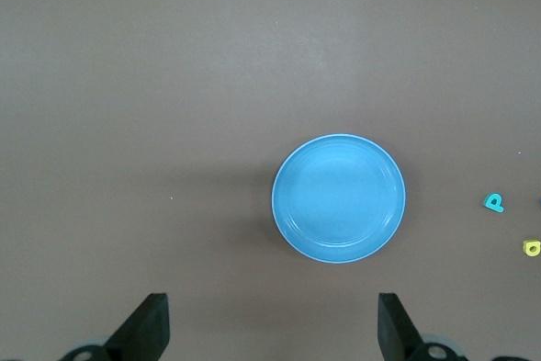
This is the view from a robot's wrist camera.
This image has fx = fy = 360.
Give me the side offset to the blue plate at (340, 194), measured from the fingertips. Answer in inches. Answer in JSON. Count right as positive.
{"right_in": 3.0}
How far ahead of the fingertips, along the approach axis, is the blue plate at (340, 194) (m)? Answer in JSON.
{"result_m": 0.375}
